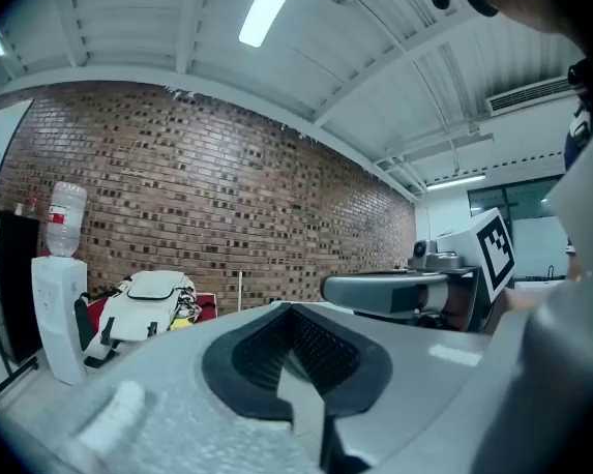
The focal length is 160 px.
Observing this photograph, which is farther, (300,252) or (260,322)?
(300,252)

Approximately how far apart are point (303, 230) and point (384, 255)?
5.657 feet

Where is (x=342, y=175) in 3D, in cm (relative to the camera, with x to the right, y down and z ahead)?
(61.1, -81.4, 195.0)

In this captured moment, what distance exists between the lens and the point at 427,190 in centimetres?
306.4

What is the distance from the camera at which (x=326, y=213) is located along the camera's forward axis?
1753 mm

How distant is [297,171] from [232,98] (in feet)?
3.366

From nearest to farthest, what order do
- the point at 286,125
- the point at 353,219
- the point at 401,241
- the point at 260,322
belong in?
1. the point at 260,322
2. the point at 286,125
3. the point at 353,219
4. the point at 401,241

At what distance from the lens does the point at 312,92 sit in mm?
1405

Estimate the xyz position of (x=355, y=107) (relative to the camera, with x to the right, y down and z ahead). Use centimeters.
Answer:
(76.1, -161.2, 153.5)

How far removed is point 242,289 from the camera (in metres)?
1.221

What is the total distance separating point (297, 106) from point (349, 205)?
1454mm

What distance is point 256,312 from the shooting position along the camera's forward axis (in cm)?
9.4

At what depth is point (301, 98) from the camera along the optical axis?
4.905 feet

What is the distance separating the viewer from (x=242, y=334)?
2.54 inches

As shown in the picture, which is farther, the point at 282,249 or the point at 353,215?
the point at 353,215

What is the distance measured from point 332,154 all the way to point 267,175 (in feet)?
3.404

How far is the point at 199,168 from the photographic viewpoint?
1040mm

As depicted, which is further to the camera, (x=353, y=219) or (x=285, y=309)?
(x=353, y=219)

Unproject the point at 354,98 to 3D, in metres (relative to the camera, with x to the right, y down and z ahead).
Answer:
(0.713, -1.627, 1.413)

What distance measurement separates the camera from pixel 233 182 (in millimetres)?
1196

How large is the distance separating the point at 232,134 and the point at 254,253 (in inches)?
43.22

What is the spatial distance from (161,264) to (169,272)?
1.051 feet

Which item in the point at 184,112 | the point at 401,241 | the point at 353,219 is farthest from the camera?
the point at 401,241
